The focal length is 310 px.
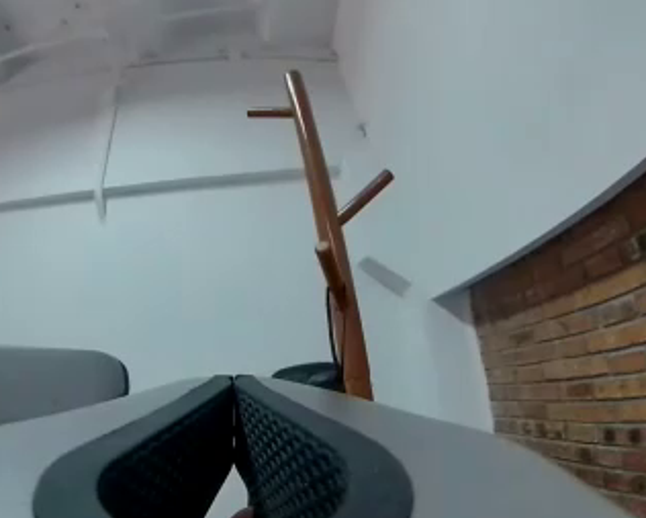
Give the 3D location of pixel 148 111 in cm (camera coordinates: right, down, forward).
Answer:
(-100.4, -86.6, 148.6)

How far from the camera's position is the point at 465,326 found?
1.184m

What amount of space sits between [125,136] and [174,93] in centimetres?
42.0

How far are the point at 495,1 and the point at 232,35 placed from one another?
1.741 m

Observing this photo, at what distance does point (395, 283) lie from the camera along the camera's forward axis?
133.4 cm

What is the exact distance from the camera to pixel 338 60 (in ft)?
5.953

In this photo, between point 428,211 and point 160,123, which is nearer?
point 428,211

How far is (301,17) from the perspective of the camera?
1.620 m

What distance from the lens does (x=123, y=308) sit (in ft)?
3.832

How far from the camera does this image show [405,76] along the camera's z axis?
3.831 feet

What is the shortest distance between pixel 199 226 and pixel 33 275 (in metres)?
0.906

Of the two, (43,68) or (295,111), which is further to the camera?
(43,68)

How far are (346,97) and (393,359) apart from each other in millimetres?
1462

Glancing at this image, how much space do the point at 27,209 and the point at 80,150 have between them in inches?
18.37

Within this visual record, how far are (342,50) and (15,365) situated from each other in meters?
2.142

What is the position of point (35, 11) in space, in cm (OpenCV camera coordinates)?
(-181.8, -163.2, 107.1)

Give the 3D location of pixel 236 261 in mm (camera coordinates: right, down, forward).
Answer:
(-380, 14, 1327)

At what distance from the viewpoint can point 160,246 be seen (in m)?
1.286

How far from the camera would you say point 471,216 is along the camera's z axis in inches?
38.67

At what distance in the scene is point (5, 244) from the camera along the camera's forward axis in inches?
43.95
